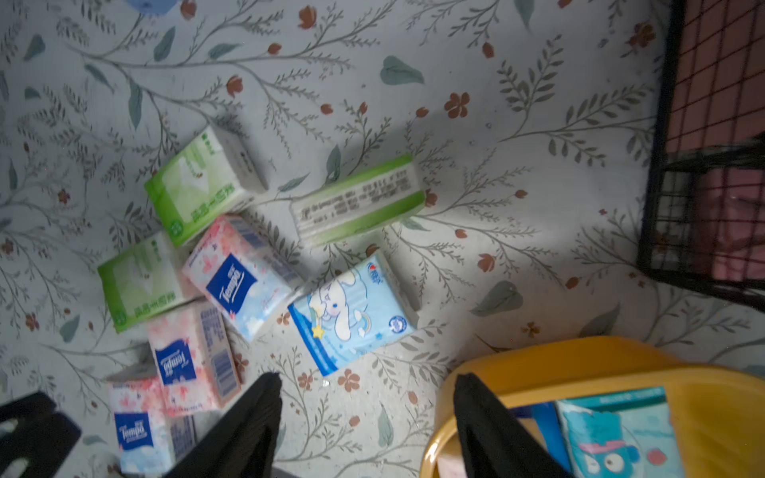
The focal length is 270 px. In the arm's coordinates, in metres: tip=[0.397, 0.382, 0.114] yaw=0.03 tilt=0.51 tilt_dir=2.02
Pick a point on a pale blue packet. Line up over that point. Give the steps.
Pale blue packet: at (357, 314)
Going straight down, the gripper lands at: (398, 320)
Offset right in the image ≈ -0.026 m
Offset up in the image ≈ 0.002 m
Image right, in the arm's axes = (cos(yaw), sin(yaw)) = (cos(0.03), sin(0.03)) = (1.000, 0.030)
Image up, in the arm's axes = (-sin(yaw), cos(yaw)) = (-0.030, 1.000)
Move = offset right × image right + offset up × image up = -0.026 × (1.000, 0.030) + 0.002 × (-0.030, 1.000) = (-0.026, 0.001) m
Target = tip + move = (0.397, 0.382) + (-0.026, 0.001) = (0.371, 0.383) m
Length of the move = √((-0.026)² + 0.001²) = 0.026 m
Lined up before the move (within 0.02 m)? 0.026 ≥ 0.02, so no
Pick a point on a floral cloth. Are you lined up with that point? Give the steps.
Floral cloth: at (514, 92)
Going straight down, the gripper lands at: (398, 320)
Offset right in the image ≈ 0.073 m
Offset up in the image ≈ 0.139 m
Image right, in the arm's axes = (cos(yaw), sin(yaw)) = (cos(0.03), sin(0.03)) = (1.000, 0.030)
Image up, in the arm's axes = (-sin(yaw), cos(yaw)) = (-0.030, 1.000)
Move = offset right × image right + offset up × image up = 0.073 × (1.000, 0.030) + 0.139 × (-0.030, 1.000) = (0.069, 0.141) m
Target = tip + move = (0.397, 0.382) + (0.069, 0.141) = (0.466, 0.523) m
Length of the move = √(0.069² + 0.141²) = 0.157 m
Lined up (within 0.02 m)? 0.157 ≥ 0.02, so no
